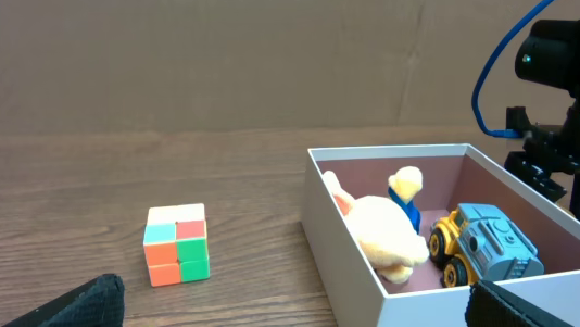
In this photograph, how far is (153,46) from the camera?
1.732ft

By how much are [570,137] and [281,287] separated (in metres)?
0.321

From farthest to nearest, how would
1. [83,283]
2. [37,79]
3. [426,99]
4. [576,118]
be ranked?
[426,99]
[37,79]
[576,118]
[83,283]

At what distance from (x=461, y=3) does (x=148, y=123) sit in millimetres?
562

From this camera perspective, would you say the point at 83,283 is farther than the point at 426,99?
No

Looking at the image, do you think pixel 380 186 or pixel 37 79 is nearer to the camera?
pixel 380 186

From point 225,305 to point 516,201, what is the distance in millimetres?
286

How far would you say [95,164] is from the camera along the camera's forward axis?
0.485 metres

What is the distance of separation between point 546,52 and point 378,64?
28.7cm

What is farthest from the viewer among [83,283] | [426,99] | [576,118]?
[426,99]

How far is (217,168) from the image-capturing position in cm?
49.2

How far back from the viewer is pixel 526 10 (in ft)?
2.039

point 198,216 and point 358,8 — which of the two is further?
point 358,8

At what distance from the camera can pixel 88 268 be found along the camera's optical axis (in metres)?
0.321

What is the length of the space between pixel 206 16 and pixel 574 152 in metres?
0.489

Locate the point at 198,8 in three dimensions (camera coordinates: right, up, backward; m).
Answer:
(-0.133, 0.225, -0.515)

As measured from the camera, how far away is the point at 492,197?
1.179ft

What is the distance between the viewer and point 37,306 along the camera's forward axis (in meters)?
0.284

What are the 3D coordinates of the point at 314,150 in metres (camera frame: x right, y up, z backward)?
(0.025, 0.013, -0.359)

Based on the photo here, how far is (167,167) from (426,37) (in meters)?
0.480

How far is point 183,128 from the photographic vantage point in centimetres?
59.9

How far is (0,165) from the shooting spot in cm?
46.8

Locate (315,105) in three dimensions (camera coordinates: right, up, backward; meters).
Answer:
(0.046, 0.102, -0.629)
